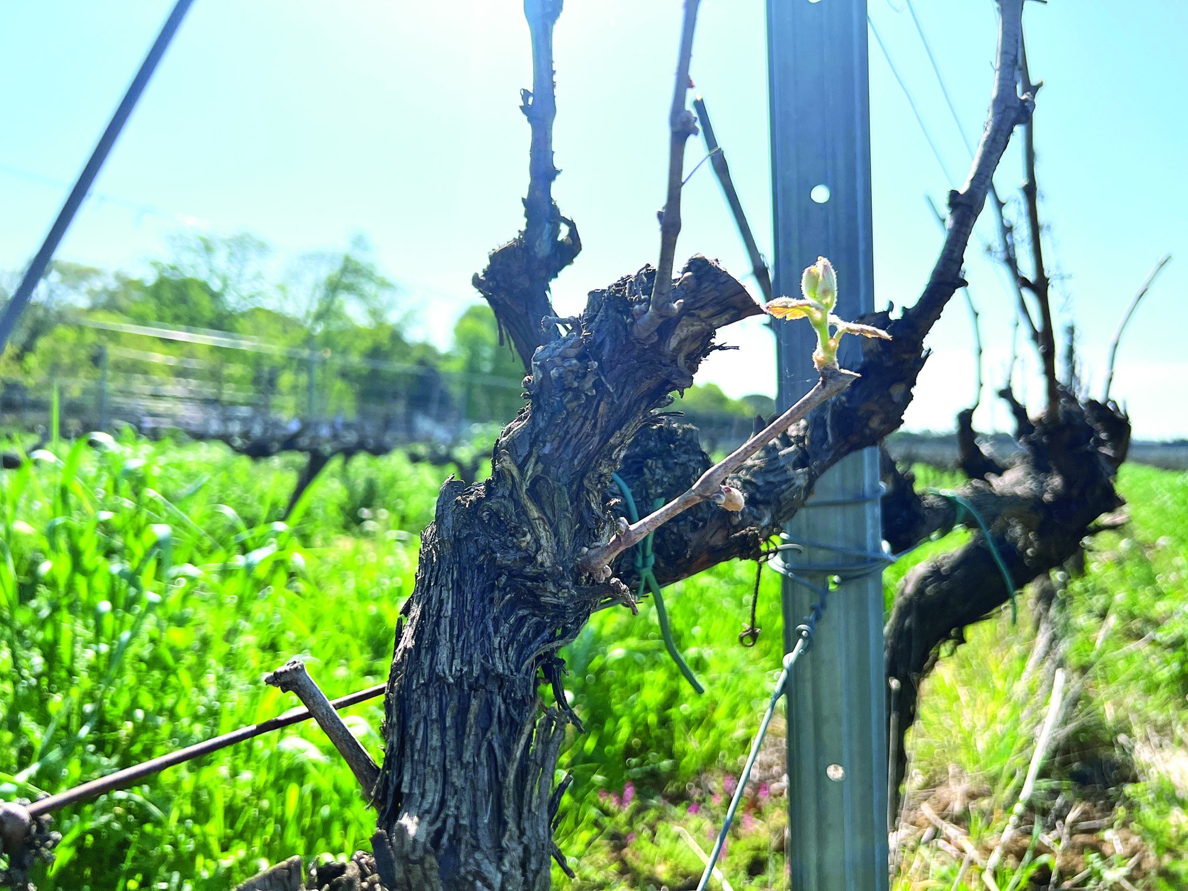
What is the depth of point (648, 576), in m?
0.402
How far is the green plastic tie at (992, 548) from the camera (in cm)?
64.1
